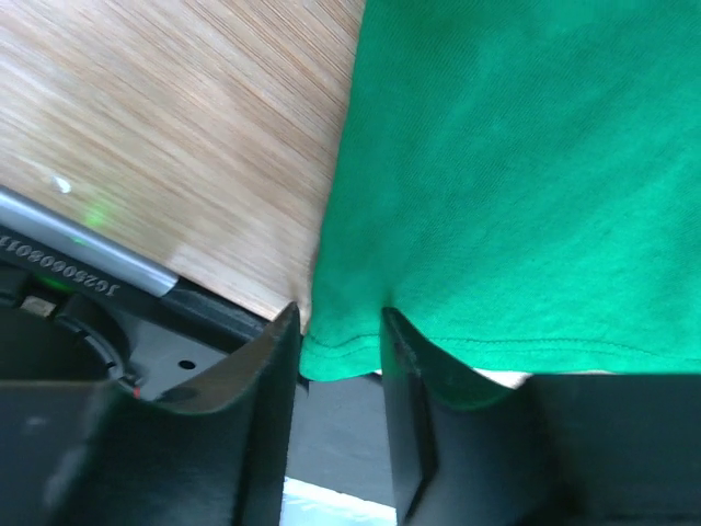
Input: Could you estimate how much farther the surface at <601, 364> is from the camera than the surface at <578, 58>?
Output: 8 cm.
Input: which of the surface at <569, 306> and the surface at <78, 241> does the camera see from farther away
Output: The surface at <569, 306>.
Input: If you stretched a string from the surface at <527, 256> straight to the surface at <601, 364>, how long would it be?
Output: 8 cm.
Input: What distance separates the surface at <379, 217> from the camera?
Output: 12 cm.
